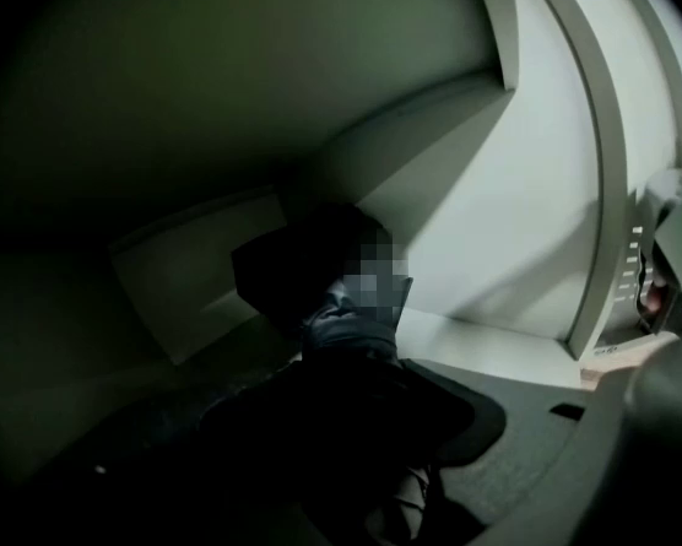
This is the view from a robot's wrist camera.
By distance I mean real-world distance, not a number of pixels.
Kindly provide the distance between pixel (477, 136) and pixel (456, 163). 0.025 metres
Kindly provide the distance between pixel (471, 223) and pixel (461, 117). 0.081 metres
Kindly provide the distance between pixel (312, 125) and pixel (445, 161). 0.116 metres
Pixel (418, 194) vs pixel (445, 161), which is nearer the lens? pixel (445, 161)
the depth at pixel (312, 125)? 0.136 metres
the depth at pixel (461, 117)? 0.092 metres
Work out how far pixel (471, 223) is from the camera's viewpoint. 0.124 metres
